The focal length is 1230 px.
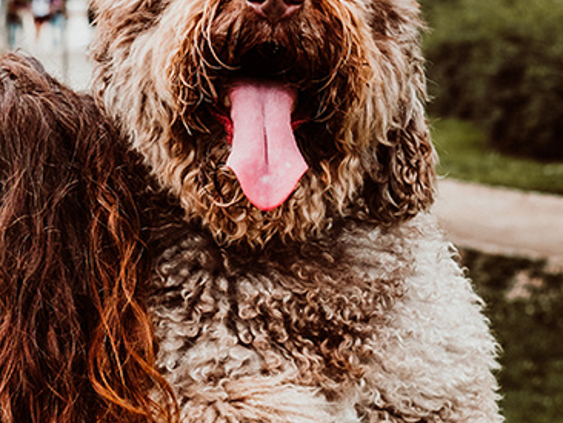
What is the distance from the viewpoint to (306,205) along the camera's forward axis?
1.74 m

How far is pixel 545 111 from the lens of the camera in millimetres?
14943

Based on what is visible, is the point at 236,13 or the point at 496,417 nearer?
the point at 236,13

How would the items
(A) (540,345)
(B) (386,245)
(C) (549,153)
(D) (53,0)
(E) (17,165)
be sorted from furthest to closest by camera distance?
1. (D) (53,0)
2. (C) (549,153)
3. (A) (540,345)
4. (B) (386,245)
5. (E) (17,165)

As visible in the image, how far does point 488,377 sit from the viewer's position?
1.93 meters

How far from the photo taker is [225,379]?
1.78 meters

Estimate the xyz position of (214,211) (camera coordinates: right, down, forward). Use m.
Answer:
(-0.09, 0.00, 1.74)

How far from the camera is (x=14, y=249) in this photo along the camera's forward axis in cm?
159

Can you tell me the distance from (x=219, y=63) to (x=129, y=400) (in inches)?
18.4

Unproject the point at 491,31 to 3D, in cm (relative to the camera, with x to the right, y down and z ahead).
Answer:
(287, -247, 1719)

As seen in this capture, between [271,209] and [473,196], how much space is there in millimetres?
11125

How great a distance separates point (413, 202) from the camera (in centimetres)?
189

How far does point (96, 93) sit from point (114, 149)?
0.53 ft

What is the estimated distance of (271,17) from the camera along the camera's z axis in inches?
64.1

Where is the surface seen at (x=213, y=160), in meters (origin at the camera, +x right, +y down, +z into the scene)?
(-0.10, -0.07, 1.75)

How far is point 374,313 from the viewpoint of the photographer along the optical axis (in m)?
1.86

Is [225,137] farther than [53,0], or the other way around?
[53,0]

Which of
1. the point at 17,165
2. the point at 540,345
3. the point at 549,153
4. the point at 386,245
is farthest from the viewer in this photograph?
the point at 549,153

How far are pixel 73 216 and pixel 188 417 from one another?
1.08 ft

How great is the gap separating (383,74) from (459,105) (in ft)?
58.0

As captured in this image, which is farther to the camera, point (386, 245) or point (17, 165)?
point (386, 245)

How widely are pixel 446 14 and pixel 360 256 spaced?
19.6 meters

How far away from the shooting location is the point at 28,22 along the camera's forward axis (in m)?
32.0
